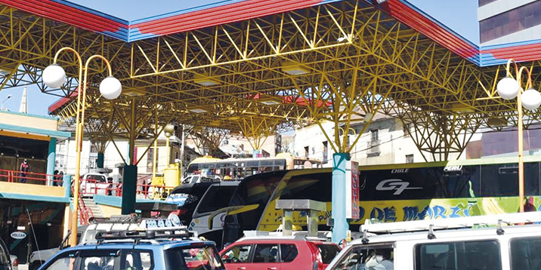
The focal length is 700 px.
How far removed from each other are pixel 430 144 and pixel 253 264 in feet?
76.1

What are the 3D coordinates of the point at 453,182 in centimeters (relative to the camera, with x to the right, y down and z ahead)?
(591, 153, 2312)

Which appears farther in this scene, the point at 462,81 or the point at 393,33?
the point at 462,81

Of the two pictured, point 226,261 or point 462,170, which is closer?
point 226,261

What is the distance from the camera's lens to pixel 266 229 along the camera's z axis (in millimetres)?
24988

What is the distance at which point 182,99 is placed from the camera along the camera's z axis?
32820 millimetres

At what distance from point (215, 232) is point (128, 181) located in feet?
23.9

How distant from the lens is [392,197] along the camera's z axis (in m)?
24.4

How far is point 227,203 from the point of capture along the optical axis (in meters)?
26.6

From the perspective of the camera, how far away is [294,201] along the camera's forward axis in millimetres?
21996

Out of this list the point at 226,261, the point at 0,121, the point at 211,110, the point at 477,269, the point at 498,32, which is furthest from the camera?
the point at 498,32

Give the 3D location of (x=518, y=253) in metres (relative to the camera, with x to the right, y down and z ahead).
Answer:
(3.22, 1.54, 9.33)

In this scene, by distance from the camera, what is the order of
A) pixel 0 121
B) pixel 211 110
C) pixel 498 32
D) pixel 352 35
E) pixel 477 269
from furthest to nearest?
pixel 498 32 → pixel 211 110 → pixel 0 121 → pixel 352 35 → pixel 477 269

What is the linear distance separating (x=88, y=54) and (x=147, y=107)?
28.7 ft

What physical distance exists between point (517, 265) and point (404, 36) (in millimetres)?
15160

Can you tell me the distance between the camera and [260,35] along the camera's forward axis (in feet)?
81.7

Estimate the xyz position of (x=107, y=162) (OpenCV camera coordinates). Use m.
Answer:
(-15.61, 2.64, 66.20)

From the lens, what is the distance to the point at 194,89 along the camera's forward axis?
31012mm

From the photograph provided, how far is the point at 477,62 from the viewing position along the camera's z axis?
27013 millimetres

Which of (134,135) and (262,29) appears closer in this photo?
(262,29)

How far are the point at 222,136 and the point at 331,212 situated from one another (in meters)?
32.0

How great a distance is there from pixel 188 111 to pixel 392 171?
595 inches

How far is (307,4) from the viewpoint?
811 inches
